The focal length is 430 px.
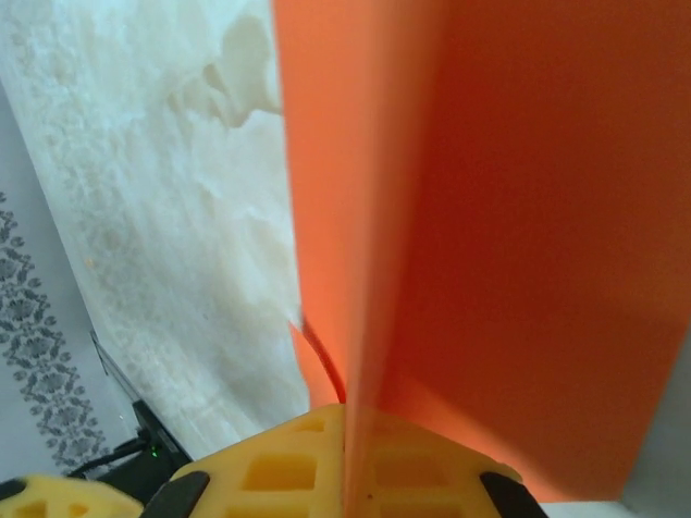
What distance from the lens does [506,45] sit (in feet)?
0.21

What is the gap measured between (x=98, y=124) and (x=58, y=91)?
0.08 m

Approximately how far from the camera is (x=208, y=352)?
229mm

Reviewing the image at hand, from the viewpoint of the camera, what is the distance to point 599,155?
0.200ft

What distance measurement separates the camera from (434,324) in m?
0.09

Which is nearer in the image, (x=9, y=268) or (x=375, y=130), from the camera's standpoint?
(x=375, y=130)

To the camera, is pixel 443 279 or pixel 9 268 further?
pixel 9 268

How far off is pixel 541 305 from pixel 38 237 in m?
0.65

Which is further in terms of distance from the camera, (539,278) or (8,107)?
(8,107)

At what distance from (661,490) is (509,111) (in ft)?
0.22

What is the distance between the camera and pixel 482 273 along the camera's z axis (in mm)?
81

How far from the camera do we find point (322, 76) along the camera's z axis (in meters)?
0.10

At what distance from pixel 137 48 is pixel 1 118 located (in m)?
0.47

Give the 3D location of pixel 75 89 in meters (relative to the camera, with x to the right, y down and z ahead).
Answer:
(-0.162, -0.102, 0.256)

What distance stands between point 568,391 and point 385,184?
53 mm

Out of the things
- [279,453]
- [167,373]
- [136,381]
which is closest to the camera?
[279,453]

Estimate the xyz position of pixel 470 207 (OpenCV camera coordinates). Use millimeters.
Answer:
(23, -9, 78)

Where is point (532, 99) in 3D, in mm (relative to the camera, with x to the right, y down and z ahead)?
(28, -24, 65)

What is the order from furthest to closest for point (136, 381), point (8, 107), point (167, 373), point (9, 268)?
point (9, 268) > point (8, 107) > point (136, 381) > point (167, 373)

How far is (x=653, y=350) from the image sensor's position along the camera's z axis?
0.06 metres

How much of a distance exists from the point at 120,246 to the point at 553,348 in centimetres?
30.1

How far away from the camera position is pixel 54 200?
1.497 ft

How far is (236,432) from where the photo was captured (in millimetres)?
238
